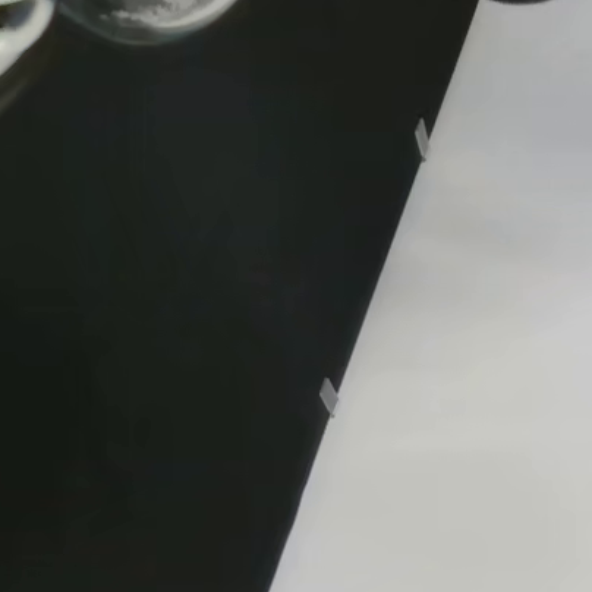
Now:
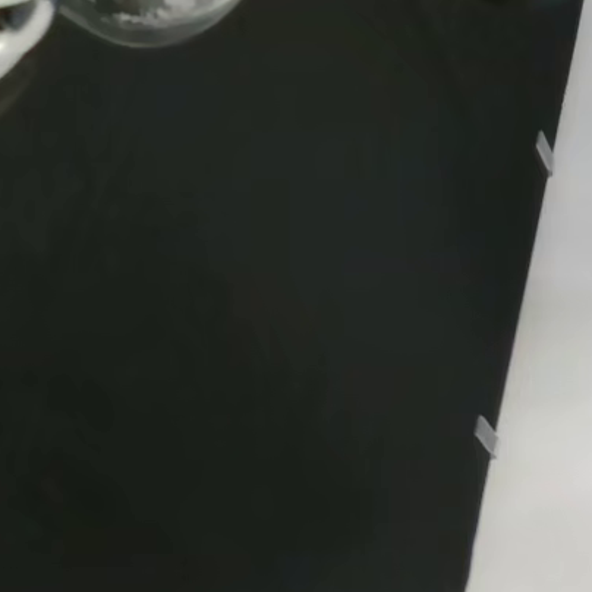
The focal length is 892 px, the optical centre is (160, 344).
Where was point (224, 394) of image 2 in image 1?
[102, 338]
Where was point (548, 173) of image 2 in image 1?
[422, 159]
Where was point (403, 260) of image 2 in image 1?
[282, 226]
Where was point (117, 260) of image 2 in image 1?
[17, 198]
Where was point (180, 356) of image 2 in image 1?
[66, 298]
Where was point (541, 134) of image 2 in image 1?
[421, 121]
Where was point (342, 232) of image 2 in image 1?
[230, 194]
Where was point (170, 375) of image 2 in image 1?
[54, 315]
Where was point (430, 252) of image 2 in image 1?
[306, 222]
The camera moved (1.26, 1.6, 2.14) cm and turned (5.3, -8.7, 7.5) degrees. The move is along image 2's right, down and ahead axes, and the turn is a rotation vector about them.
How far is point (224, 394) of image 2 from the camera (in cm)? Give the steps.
In image 1: (102, 338)
Lens distortion: small
Without the rotation = (102, 338) rotated by (-5.3, 8.7, -7.5) degrees = (243, 419)
Shift in y = 419 − 394 = 25 px
Pixels from centre = 419 − 344 = 75 px
Depth = (focal length × move down − pixels from centre × move ahead) / shift = (892 × 1.6 − 75 × 2.14) / 25 = (1427.2 − 160.5) / 25 = 1266.7 / 25 = 50.7 cm
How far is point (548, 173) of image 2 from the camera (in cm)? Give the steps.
In image 1: (422, 159)
Lens distortion: small
Without the rotation = (422, 159) rotated by (-5.3, 8.7, -7.5) degrees = (548, 193)
Shift in y = 193 − 173 = 20 px
Pixels from centre = 193 − 344 = -151 px
Depth = (focal length × move down − pixels from centre × move ahead) / shift = (892 × 1.6 − (-151) × 2.14) / 20 = (1427.2 − (-323.14)) / 20 = 1750.34 / 20 = 87.5 cm
